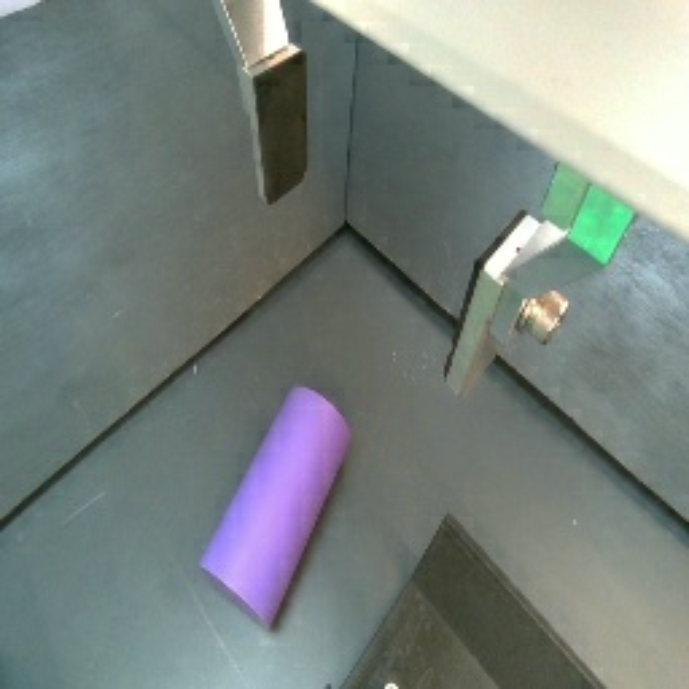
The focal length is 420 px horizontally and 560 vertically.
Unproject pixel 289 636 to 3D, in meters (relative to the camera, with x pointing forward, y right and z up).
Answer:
(0.251, -0.028, -0.130)

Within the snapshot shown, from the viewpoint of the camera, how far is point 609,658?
0.25 metres

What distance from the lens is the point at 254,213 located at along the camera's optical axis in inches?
14.04

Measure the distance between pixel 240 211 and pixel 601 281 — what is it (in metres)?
0.28

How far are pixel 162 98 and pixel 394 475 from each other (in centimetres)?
27.1

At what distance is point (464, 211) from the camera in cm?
34.8

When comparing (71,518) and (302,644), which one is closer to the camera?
(302,644)

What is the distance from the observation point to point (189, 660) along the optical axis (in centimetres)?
24.5

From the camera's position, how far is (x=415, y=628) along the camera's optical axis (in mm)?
247

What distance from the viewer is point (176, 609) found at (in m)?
0.26

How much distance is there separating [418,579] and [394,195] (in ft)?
0.80

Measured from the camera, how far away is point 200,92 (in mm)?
330

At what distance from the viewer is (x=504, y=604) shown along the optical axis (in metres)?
0.23

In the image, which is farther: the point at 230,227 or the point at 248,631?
the point at 230,227

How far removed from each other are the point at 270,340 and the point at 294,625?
0.17 metres

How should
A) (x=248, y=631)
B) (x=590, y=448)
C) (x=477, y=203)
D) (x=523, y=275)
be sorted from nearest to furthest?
1. (x=523, y=275)
2. (x=248, y=631)
3. (x=590, y=448)
4. (x=477, y=203)

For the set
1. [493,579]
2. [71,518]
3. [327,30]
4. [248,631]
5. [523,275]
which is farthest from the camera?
[327,30]

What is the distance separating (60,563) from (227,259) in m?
0.20

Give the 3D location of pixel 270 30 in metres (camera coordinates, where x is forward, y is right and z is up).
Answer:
(0.147, -0.023, 0.084)

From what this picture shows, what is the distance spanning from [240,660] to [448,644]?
121 millimetres

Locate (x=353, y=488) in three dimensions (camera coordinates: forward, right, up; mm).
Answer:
(294, 12, -74)

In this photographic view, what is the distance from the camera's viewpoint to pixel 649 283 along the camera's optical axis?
0.934ft

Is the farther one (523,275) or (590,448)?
(590,448)
